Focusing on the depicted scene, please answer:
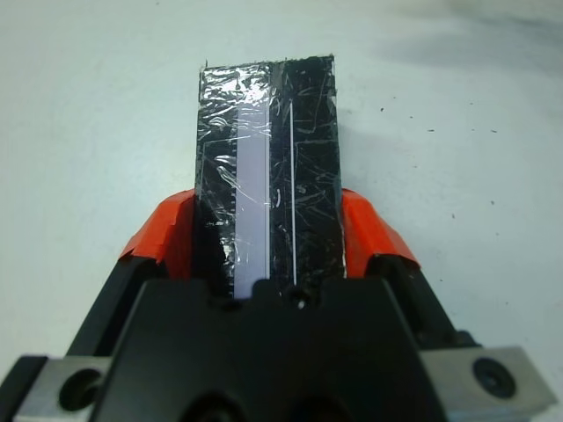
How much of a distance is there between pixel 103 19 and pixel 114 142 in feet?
0.580

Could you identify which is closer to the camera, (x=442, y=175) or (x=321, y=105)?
(x=321, y=105)

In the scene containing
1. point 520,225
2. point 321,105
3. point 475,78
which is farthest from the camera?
point 475,78

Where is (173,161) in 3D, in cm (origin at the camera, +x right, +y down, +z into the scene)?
(-6.5, -4.3, 19.0)

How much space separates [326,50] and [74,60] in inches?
9.28

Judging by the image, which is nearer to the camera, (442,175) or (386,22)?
(442,175)

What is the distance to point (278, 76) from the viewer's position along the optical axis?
0.125m

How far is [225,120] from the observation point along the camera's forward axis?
0.405ft

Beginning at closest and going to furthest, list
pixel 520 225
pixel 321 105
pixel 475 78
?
pixel 321 105
pixel 520 225
pixel 475 78

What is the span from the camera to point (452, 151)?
6.94 inches

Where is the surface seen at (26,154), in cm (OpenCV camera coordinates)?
(-18.5, -5.2, 20.3)

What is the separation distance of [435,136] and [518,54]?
125 millimetres

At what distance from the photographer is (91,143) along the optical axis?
0.665ft

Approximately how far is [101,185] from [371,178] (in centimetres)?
18.4

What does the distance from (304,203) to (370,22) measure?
231mm

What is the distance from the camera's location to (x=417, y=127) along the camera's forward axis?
18.7cm

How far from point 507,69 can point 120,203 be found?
31.1cm

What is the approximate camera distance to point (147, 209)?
174 millimetres

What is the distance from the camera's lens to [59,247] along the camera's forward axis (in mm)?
167

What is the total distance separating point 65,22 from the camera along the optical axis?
27.7 centimetres

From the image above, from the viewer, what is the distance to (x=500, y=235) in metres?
0.150

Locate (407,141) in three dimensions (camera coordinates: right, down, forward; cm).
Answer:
(9.9, -5.5, 18.2)

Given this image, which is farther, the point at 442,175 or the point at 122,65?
the point at 122,65
